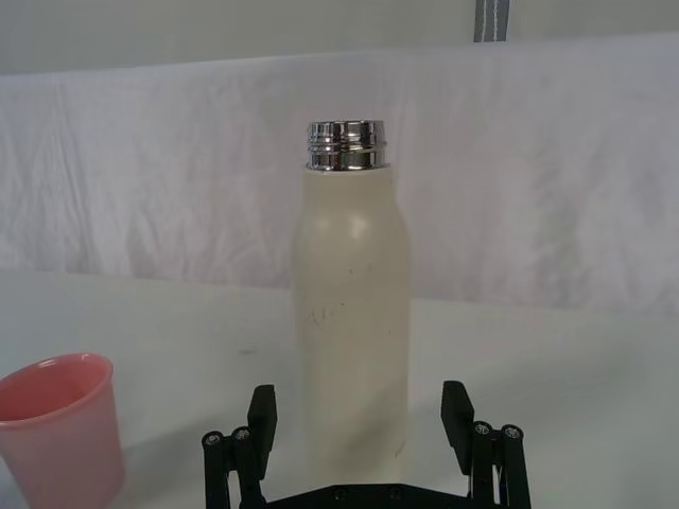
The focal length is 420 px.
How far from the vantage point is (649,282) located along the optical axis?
51.8 centimetres

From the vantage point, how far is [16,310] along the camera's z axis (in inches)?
21.83

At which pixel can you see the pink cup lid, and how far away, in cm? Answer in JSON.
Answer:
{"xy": [58, 428], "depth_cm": 22.6}

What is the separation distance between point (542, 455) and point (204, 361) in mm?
309

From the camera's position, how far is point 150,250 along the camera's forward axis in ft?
2.267

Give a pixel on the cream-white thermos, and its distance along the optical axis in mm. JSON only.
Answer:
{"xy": [351, 330], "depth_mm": 204}

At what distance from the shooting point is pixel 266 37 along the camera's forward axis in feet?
2.516

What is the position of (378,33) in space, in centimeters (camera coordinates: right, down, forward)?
(5.9, -39.6, 72.1)

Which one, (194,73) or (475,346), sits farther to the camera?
(194,73)

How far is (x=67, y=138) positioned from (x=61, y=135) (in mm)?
13

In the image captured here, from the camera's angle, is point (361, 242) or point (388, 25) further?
point (388, 25)

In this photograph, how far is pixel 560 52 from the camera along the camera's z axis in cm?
46.7

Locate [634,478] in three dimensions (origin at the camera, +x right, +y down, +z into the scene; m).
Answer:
(0.187, 0.140, 0.266)

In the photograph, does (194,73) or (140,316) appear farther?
(194,73)

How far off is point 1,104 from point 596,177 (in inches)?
34.85

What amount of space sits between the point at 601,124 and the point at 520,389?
0.328 meters

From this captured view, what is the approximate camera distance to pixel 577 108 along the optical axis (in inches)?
18.82

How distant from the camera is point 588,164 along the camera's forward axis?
19.41 inches

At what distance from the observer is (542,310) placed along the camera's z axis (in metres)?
0.494
